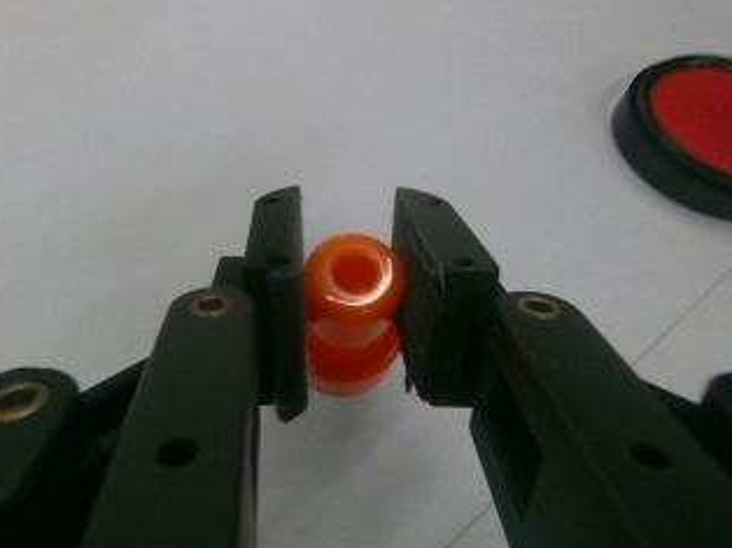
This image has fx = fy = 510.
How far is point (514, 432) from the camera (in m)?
0.08
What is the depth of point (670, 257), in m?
0.16
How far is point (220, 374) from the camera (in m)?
0.06
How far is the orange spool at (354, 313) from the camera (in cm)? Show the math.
Real span ≈ 3.4 cm
Edge pixels: (354, 234), (354, 392)
Span in pixels = 392 - 234 = 158 px
Depth = focal length × real span / span in pixels = 510 × 3.4 / 158 = 11.0 cm
